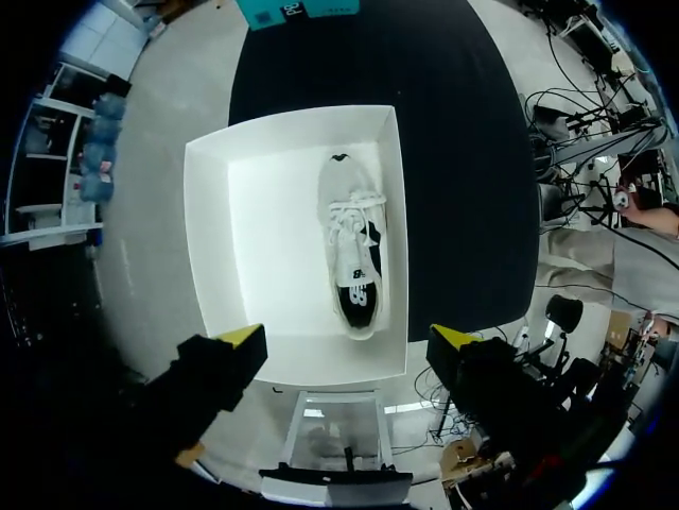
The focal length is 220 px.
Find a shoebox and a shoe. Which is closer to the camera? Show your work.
Shoebox: pixel (256, 241), depth ≈ 40.4 cm
Shoe: pixel (350, 201), depth ≈ 32.3 cm
Compare the depths: 32.3 < 40.4
Answer: shoe
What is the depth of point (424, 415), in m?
1.325
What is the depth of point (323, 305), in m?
0.419
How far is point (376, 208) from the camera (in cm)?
34.6
